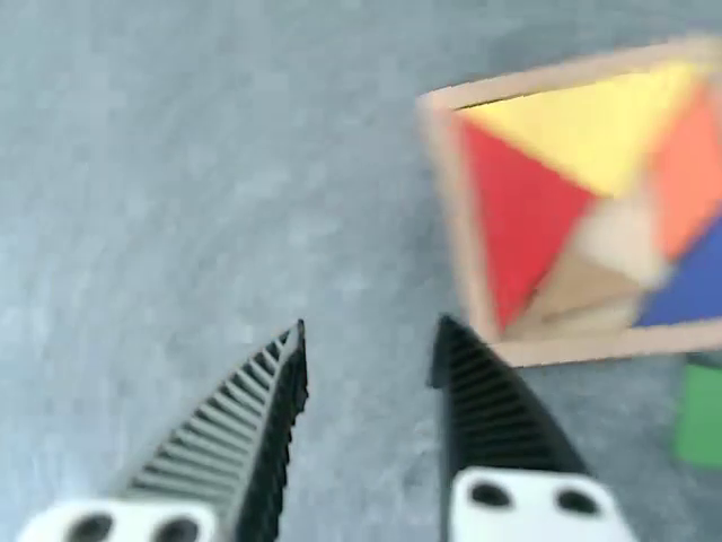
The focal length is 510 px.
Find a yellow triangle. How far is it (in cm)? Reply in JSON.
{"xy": [592, 132], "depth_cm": 18.3}
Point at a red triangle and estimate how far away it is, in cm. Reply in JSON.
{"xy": [530, 208], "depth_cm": 18.6}
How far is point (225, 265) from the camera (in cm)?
19.8
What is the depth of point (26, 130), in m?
0.206
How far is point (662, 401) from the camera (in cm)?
18.6
